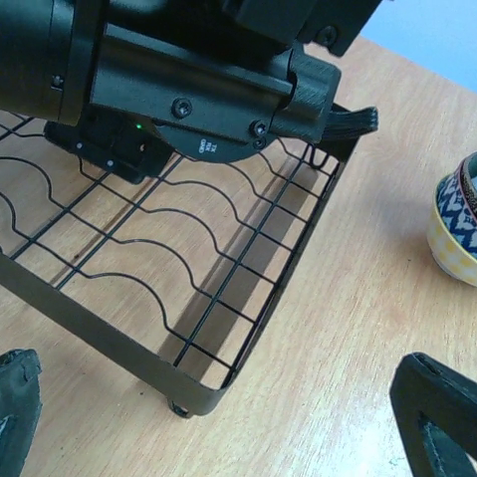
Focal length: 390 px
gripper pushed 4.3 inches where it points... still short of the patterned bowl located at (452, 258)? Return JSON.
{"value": true}
